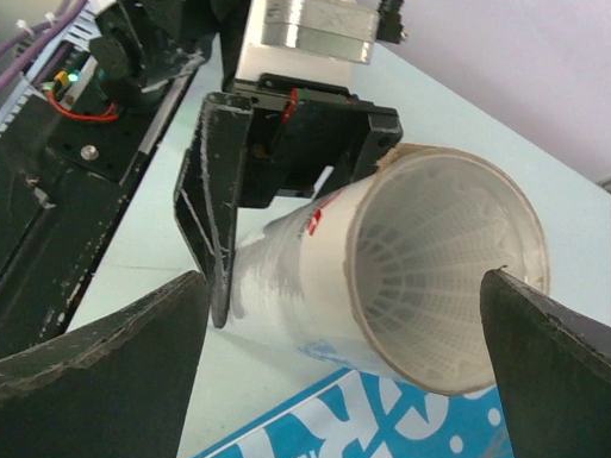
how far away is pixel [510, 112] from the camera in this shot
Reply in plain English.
The depth is 81.5 cm.

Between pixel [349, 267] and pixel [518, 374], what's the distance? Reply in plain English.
Roughly 4.8 cm in a straight line.

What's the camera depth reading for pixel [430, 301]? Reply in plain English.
Close to 16.9 cm.

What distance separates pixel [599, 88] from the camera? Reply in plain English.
72.9 cm or so.

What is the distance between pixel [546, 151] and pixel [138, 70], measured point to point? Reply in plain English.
About 71.3 cm apart.

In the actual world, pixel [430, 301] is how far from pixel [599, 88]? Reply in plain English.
That's roughly 72.6 cm.

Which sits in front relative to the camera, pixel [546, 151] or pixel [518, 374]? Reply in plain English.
Pixel [518, 374] is closer to the camera.

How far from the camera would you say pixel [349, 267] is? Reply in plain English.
Its depth is about 13.3 cm.

